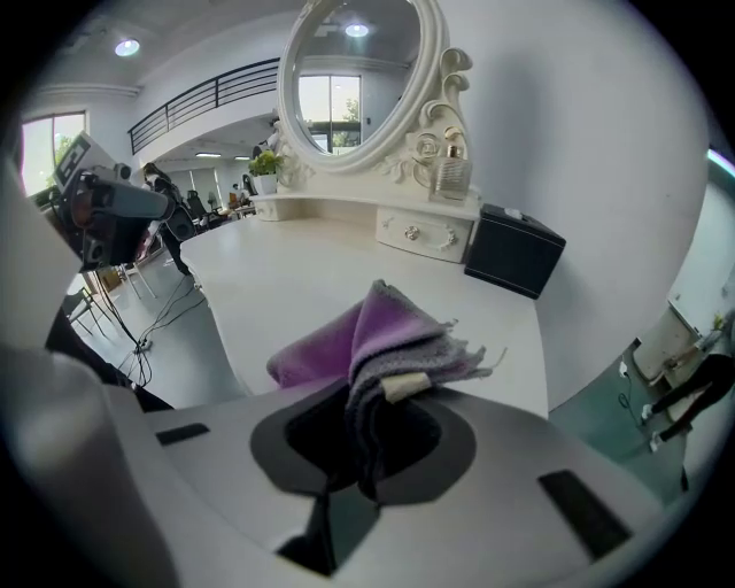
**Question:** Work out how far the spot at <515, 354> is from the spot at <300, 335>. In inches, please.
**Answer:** 8.5 in.

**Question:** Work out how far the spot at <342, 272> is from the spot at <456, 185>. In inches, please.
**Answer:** 8.9 in.

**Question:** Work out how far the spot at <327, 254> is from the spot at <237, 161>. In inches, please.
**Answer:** 220.7 in.

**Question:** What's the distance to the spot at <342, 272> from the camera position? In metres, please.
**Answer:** 0.260 m.

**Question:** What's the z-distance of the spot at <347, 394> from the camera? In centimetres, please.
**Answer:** 8.3 cm.

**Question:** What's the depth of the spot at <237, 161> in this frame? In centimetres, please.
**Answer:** 329.7 cm.

